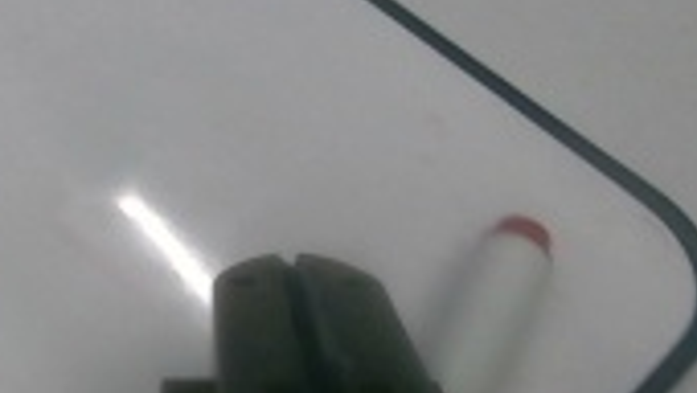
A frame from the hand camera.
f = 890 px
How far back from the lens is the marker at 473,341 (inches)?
about 4.9 inches
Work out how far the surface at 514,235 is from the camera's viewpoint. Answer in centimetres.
about 13.7 centimetres
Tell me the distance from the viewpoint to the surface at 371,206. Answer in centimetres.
about 13.6 centimetres
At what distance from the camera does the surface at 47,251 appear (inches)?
about 4.8 inches
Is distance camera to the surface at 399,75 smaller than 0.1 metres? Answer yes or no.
no
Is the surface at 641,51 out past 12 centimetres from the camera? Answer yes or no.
yes
